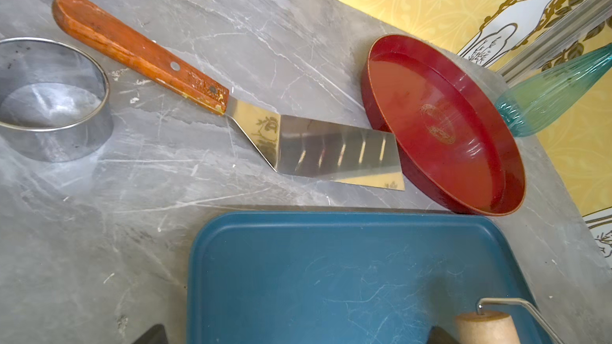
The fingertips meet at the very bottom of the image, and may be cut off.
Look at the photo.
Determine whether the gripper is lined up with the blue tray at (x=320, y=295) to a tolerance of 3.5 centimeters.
no
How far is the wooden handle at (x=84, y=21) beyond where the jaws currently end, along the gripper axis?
about 5.2 inches
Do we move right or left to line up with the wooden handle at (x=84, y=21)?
left
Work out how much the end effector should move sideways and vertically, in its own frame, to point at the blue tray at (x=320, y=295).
0.9 inches to the right, then 3.2 inches down
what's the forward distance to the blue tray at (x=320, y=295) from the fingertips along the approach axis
about 3.7 inches
